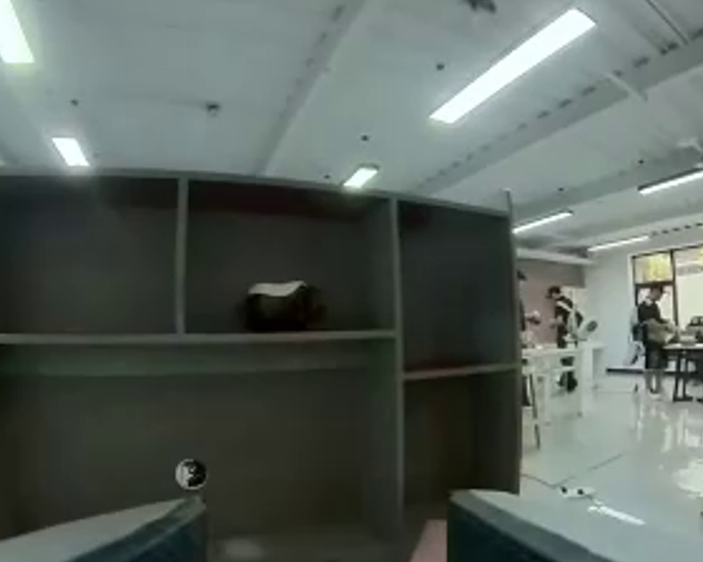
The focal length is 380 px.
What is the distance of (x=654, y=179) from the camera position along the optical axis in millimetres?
3613

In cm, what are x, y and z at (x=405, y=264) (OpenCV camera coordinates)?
(10.6, -3.3, 73.9)

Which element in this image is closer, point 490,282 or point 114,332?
point 114,332

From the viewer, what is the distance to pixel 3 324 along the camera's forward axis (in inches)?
17.70

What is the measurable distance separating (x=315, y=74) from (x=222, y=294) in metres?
2.383

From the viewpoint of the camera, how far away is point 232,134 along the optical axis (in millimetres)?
3385

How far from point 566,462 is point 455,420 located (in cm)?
267.6

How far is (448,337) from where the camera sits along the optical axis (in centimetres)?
75.9

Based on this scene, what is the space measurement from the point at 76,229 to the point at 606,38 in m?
3.157

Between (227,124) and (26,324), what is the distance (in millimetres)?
3175

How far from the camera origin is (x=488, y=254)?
0.737 metres

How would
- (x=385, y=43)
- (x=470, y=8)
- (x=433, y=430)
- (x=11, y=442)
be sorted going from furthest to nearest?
1. (x=385, y=43)
2. (x=470, y=8)
3. (x=433, y=430)
4. (x=11, y=442)

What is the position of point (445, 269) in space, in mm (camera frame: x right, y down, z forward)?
(194, -25, 775)

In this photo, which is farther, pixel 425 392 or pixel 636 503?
pixel 636 503

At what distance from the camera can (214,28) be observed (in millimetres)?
2092

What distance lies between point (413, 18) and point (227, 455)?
101.00 inches

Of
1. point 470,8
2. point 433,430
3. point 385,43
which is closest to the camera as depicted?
point 433,430

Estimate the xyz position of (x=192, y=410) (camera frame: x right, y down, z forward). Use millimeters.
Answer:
(-252, 203, 547)

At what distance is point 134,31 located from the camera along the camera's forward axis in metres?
1.972

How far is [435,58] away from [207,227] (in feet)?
8.466

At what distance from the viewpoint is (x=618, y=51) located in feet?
7.350

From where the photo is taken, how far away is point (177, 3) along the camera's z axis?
1832mm

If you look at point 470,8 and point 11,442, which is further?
point 470,8
